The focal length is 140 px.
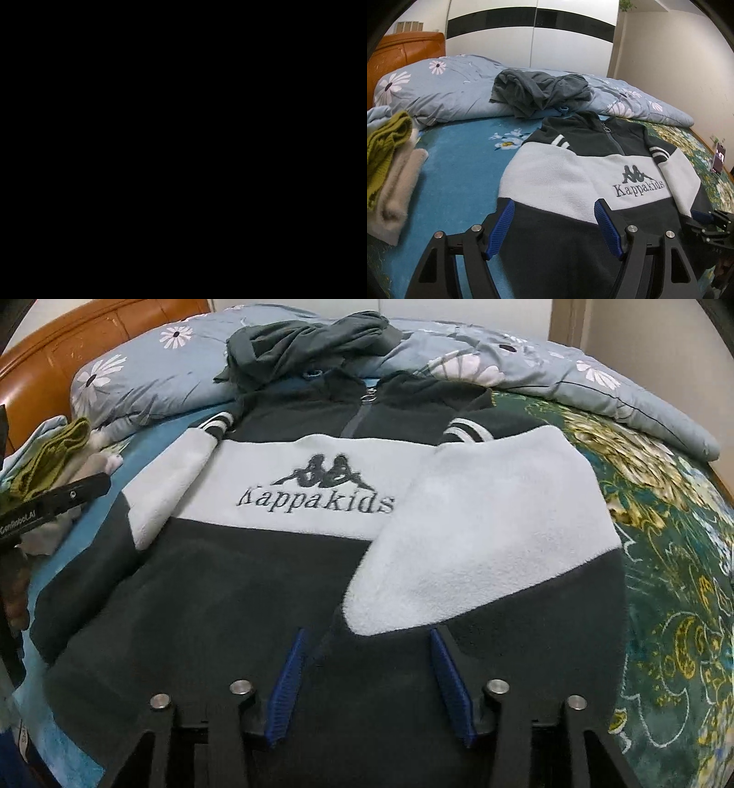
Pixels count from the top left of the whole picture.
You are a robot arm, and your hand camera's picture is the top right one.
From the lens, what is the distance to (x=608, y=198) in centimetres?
20.3

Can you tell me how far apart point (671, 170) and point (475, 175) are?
1.364 feet

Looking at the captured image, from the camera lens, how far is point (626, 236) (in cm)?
6.6

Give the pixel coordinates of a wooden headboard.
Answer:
(405, 53)

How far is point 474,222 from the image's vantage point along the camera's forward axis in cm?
16.7

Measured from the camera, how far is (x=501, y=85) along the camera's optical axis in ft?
1.300

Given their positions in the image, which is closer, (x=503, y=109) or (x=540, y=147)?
(x=540, y=147)

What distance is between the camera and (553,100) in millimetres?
370

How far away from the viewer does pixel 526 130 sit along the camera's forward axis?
35.5 cm

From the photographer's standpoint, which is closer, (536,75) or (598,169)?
(598,169)

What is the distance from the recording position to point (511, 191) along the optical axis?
179 millimetres

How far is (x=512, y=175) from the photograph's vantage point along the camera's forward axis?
0.651 ft

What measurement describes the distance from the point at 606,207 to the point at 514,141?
0.268m

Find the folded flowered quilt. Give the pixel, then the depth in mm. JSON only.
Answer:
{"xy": [447, 91], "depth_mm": 349}

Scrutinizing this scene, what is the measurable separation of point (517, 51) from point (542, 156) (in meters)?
1.616

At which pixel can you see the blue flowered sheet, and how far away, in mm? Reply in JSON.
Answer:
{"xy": [458, 172], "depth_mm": 229}

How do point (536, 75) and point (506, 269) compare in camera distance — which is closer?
point (506, 269)

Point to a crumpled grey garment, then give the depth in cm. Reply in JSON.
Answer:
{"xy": [541, 91], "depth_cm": 32.0}

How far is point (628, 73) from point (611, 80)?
1869mm

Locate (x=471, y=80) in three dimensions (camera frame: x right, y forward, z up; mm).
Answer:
(-507, 672, 510)

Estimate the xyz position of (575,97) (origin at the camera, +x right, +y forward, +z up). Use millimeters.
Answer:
(71, 400, 199)
